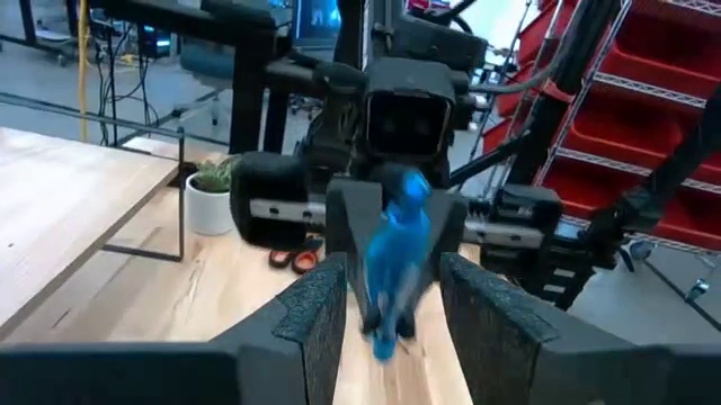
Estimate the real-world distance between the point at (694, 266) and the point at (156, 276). My estimate is 3.51 meters.
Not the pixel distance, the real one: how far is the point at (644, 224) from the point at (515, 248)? 0.63 meters
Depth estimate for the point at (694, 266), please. Close to 2.67 meters.
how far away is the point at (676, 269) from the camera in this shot I'd say 2.59 meters.
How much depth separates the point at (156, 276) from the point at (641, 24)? Estimated 1.35 meters.
